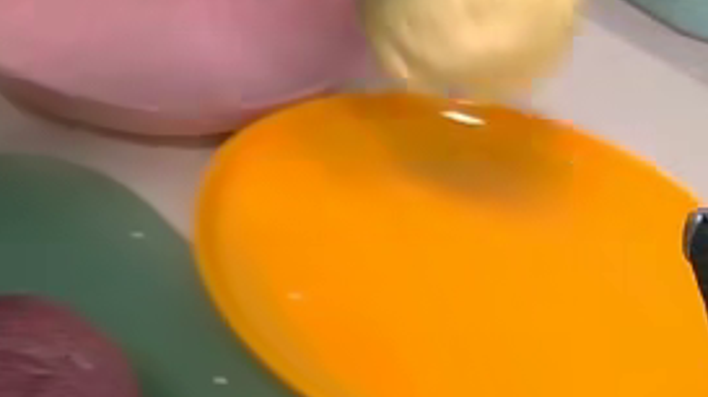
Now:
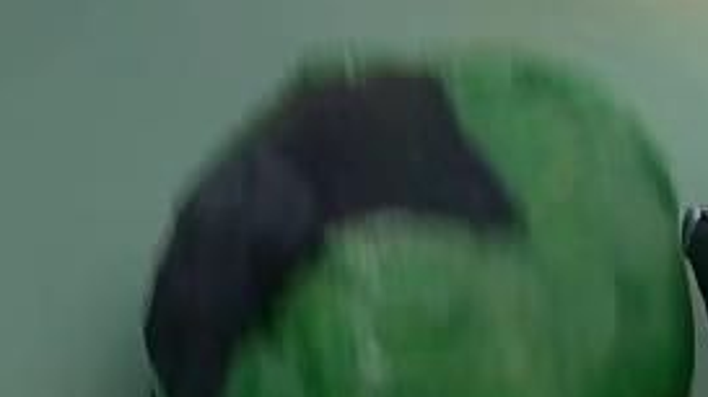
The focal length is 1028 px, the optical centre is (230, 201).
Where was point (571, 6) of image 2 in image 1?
out of view
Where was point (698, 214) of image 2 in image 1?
on the gripper
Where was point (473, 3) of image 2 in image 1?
out of view
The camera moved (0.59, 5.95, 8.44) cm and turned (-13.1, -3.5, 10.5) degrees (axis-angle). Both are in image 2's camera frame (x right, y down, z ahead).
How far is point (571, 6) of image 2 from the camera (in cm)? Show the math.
Same point in image 1: out of view, so can't triangulate
Depth by eye ≈ 18.6 cm
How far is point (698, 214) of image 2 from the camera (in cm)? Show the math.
Same point in image 1: it moves with the camera, so can't triangulate
Depth by eye ≈ 10.1 cm
